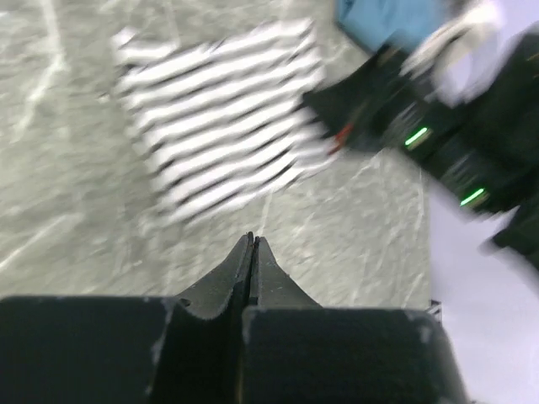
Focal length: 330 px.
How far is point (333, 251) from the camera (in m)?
0.506
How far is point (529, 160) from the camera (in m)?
0.201
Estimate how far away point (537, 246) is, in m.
0.197
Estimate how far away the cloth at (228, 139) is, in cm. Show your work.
Real span ≈ 18.9 cm
Endpoints: (214, 42), (238, 208)
Span in the image = √((238 - 214)² + (208 - 42)²) = 168 px
Distance = focal length × real span / span in the image = 330 × 18.9 / 168 = 37.1 cm
